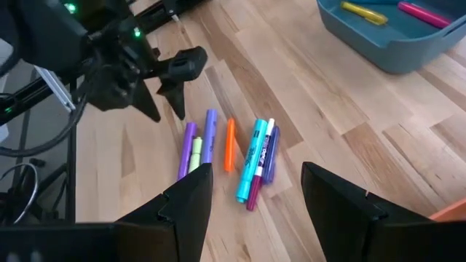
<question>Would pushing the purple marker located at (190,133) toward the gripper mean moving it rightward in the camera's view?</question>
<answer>Yes.</answer>
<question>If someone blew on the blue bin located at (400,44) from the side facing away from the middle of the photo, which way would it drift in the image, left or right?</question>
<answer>Left.</answer>
